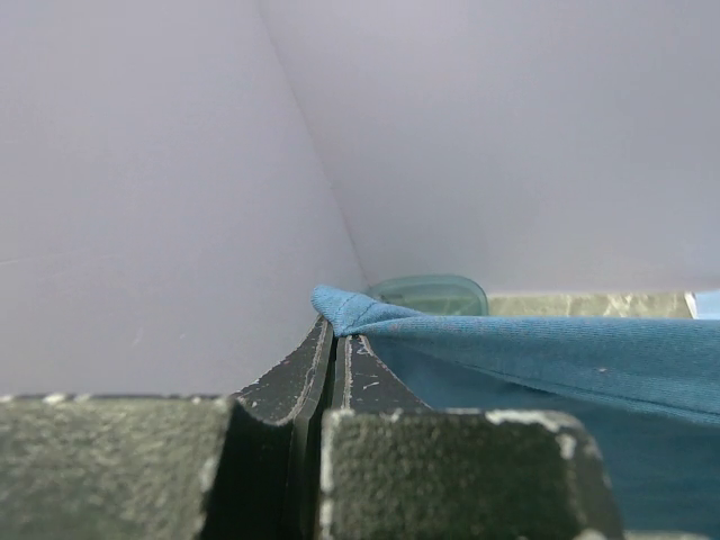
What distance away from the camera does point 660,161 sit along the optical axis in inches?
24.84

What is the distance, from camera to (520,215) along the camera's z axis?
74.7cm

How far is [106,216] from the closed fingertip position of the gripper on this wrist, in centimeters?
29.6

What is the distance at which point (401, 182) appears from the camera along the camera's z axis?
2.467ft

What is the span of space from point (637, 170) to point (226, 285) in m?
0.61

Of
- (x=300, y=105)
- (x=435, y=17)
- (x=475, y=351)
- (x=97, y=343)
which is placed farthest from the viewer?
(x=300, y=105)

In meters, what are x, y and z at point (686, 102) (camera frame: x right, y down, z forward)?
(0.430, -0.223, 0.570)

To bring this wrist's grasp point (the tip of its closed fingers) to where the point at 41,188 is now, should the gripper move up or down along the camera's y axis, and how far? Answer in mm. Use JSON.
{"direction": "up", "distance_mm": 78}

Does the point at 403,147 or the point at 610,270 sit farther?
the point at 610,270

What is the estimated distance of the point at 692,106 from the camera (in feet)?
1.88

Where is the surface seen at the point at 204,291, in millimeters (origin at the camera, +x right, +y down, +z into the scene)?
(-160, 20, 456)

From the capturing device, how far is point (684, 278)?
76.4cm

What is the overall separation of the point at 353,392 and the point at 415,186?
2.283 ft

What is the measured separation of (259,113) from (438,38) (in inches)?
10.03

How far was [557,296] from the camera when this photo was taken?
840 mm

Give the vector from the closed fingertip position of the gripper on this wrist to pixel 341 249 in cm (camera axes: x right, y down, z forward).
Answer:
(-2.5, -6.2, 66.9)

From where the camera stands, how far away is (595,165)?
65.7 cm

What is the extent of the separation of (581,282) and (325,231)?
48.7 cm

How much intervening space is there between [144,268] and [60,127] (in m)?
0.13

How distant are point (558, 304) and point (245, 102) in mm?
648

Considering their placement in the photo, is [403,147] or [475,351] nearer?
[475,351]

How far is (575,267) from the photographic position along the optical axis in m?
0.80

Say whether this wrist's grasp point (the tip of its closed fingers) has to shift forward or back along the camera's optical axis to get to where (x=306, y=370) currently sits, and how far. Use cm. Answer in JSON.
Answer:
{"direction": "back", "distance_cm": 5.5}

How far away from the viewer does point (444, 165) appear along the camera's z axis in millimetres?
710

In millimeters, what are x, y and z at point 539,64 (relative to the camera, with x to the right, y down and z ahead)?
(238, -273, 573)

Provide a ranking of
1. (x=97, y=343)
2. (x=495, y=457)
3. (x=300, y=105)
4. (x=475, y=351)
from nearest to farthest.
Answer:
1. (x=495, y=457)
2. (x=475, y=351)
3. (x=97, y=343)
4. (x=300, y=105)

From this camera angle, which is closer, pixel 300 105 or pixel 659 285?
pixel 300 105
